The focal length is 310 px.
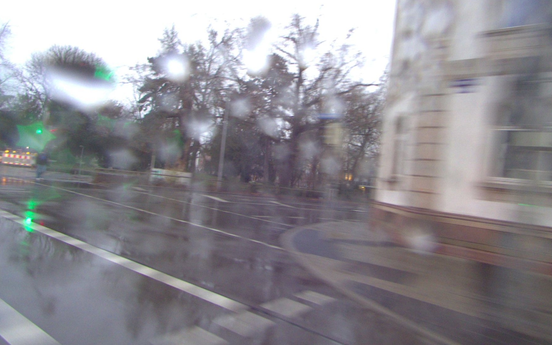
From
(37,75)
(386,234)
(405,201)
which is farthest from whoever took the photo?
(37,75)

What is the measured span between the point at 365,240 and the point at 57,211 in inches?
337

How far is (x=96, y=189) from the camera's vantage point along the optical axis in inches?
781

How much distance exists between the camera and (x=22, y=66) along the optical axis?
4539 centimetres

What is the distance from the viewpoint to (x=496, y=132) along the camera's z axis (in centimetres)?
752

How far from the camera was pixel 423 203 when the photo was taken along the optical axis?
8.14m

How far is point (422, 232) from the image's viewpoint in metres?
8.09

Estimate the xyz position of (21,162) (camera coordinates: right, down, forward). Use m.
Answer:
(-24.17, -0.87, 29.42)

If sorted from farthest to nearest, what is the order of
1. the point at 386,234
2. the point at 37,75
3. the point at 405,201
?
the point at 37,75 → the point at 386,234 → the point at 405,201

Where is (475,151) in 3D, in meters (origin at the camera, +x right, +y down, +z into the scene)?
(4.99, -0.50, 7.69)

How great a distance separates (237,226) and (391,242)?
4680mm

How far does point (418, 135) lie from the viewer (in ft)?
27.6

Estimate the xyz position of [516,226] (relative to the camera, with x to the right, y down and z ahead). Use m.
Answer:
(5.62, 1.22, 7.10)

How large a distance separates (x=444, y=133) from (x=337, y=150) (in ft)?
9.11

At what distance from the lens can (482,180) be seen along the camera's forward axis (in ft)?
24.9

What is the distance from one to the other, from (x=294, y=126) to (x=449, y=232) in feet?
82.5

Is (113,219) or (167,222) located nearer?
(113,219)

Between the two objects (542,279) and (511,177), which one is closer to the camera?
(542,279)

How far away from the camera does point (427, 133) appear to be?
27.0 ft

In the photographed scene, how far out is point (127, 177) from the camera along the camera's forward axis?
24188 millimetres

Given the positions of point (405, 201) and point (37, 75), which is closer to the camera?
point (405, 201)

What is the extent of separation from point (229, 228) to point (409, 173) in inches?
212

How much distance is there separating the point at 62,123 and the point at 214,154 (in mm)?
27342
